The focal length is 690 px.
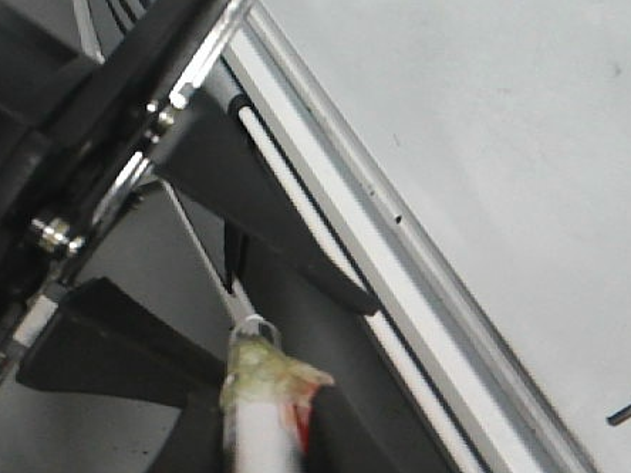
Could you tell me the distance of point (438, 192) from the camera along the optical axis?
29.4 centimetres

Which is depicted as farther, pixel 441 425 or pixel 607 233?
pixel 441 425

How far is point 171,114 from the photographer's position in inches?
6.34

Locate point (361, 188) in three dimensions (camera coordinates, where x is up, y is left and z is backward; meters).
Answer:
(0.026, -0.025, -0.377)

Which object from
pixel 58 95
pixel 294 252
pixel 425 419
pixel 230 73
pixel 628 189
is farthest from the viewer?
pixel 230 73

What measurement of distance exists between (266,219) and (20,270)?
0.06 meters

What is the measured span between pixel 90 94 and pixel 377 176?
0.658ft

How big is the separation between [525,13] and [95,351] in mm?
159

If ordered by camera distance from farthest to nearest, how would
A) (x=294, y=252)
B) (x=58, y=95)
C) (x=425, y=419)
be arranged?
(x=425, y=419), (x=294, y=252), (x=58, y=95)

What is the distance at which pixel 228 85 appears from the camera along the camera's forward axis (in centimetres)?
50.4

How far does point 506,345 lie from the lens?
0.958ft

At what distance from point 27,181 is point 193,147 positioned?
0.127 ft

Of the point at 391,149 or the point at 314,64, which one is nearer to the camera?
the point at 391,149

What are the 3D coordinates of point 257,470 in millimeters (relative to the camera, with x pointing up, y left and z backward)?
(-31, 8, -92)

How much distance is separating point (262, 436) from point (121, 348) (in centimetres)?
6.9

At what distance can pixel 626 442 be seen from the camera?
0.809 feet

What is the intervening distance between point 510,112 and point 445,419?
0.19 meters

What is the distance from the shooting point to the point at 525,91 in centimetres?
22.9

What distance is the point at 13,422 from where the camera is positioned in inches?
41.68

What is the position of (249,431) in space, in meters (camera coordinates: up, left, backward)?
(-0.030, 0.010, -0.105)

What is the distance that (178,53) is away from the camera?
0.559ft

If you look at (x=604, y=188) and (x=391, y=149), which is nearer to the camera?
(x=604, y=188)

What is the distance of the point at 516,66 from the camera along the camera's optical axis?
228 millimetres
